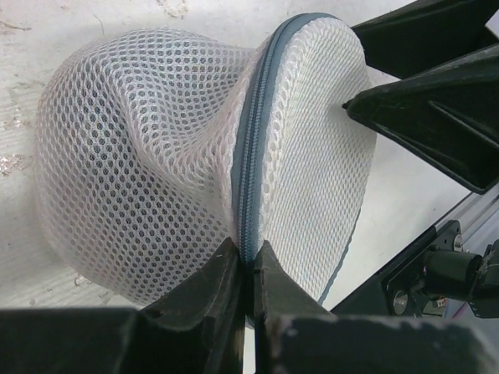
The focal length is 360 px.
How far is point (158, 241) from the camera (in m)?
0.157
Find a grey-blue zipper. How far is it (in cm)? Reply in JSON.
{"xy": [249, 146], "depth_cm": 11.9}
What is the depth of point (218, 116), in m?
0.138
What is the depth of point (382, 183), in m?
0.426
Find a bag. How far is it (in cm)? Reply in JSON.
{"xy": [203, 148], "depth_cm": 13.2}
